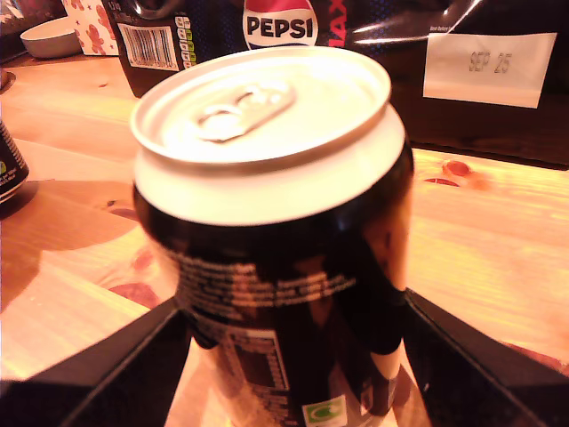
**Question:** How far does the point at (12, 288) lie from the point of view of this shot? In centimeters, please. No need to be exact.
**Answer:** 21 centimeters

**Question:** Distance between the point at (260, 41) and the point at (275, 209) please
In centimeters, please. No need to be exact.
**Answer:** 24 centimeters

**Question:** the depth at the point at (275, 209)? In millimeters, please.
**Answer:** 70 millimeters

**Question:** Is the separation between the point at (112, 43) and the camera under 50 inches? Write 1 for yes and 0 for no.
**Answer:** 1

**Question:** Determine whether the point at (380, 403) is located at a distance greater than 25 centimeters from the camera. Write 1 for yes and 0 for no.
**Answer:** 0

